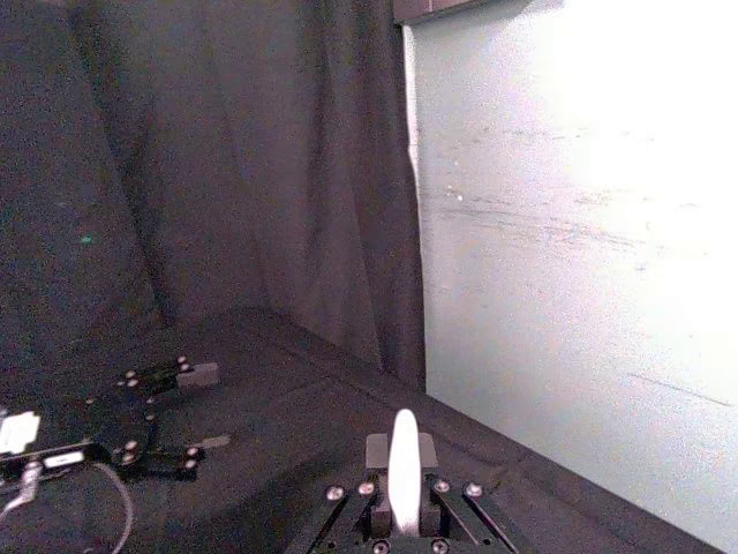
- further back: the spot at 511,133 or the spot at 76,523: The spot at 511,133.
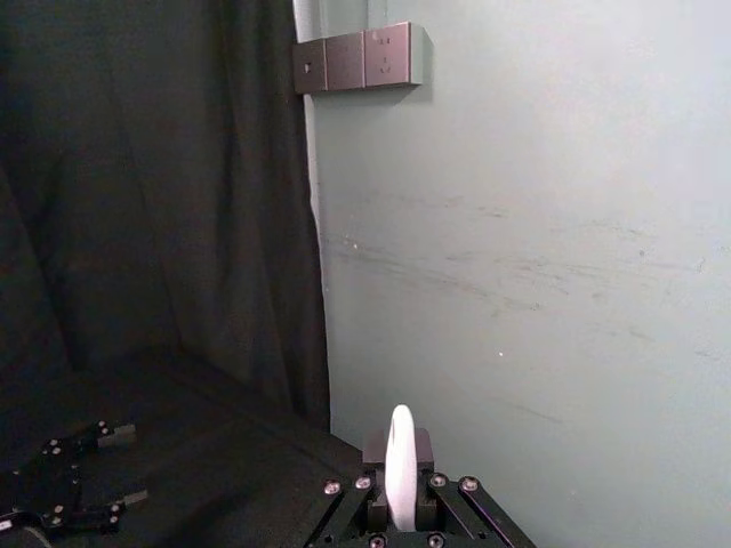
- further back: the spot at 609,267 or the dark curtain at 150,206: The dark curtain at 150,206.
